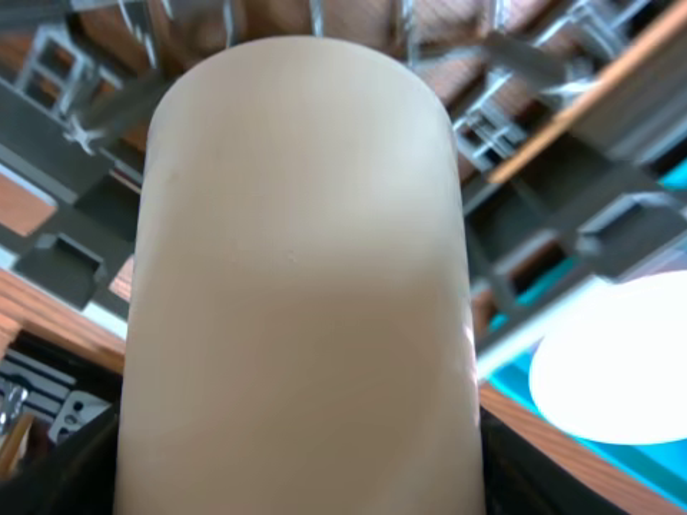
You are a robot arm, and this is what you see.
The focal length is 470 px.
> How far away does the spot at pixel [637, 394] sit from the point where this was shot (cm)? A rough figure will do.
I'd say 27 centimeters.
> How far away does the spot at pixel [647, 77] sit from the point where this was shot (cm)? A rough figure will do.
Its depth is about 19 centimeters.
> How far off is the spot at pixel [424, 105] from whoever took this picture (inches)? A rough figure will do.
Estimated at 3 inches.
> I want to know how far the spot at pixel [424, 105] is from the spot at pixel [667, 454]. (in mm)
Approximately 387 millimeters.
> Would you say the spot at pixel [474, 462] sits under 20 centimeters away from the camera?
Yes.
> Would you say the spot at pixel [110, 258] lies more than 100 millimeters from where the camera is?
Yes.
